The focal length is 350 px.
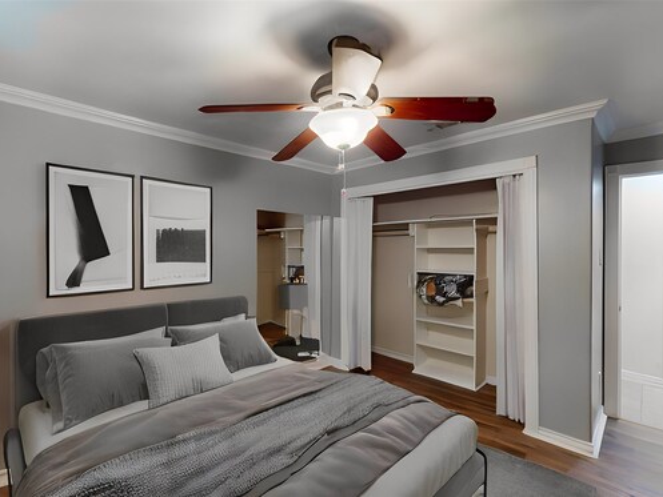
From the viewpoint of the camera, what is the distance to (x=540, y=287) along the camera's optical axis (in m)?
2.95

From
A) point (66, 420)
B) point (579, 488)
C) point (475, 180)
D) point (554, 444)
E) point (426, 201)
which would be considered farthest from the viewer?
point (426, 201)

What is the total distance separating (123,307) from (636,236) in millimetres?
5613

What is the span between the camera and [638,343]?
4.33 m

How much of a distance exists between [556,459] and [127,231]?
3765 millimetres

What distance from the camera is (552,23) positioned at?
172 cm

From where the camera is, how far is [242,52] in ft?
6.24

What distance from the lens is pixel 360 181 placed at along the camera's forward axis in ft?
14.5

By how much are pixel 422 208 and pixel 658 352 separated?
314 cm

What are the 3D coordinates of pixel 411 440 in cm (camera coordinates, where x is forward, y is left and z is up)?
(182, -41, -99)

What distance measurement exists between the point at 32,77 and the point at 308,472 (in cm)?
277

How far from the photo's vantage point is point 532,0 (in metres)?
1.56

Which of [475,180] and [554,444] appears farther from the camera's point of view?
[475,180]

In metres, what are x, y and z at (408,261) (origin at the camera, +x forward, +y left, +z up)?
(4.93, -1.07, -0.18)

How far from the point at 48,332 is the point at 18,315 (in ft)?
0.77

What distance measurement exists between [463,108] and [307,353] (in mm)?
2963

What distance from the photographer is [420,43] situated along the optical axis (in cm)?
183

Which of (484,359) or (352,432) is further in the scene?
(484,359)

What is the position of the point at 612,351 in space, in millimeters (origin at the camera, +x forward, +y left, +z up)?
(3323, -2589, -946)

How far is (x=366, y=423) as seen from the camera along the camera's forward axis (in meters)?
1.91

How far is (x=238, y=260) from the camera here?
3618 millimetres

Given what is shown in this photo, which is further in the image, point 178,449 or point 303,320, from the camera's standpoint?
point 303,320

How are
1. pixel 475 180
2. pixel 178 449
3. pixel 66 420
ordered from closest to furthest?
pixel 178 449 < pixel 66 420 < pixel 475 180
